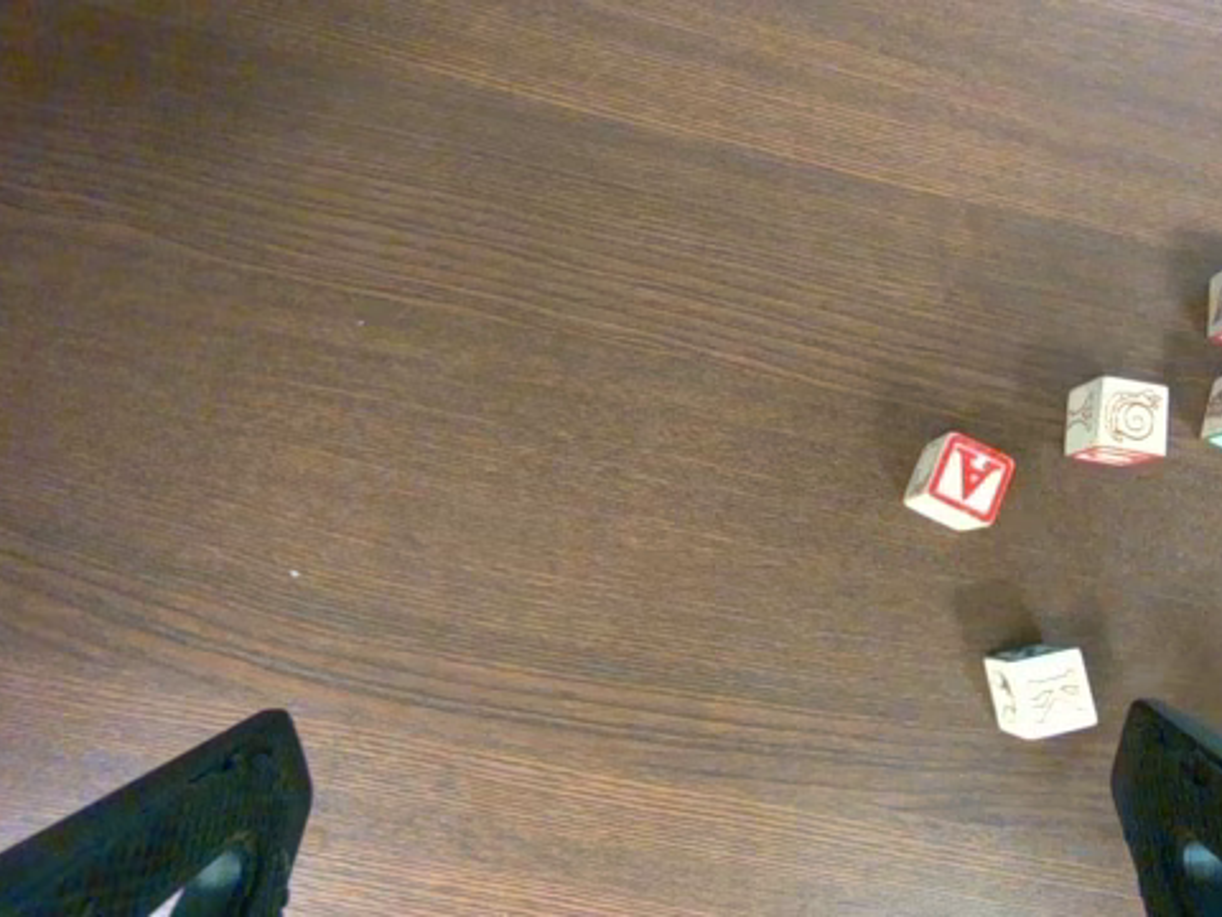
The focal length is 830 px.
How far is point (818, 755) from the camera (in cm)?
34.1
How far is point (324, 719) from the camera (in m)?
0.325
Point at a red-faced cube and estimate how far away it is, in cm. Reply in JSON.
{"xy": [961, 475], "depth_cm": 33.5}
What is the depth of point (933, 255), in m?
0.385
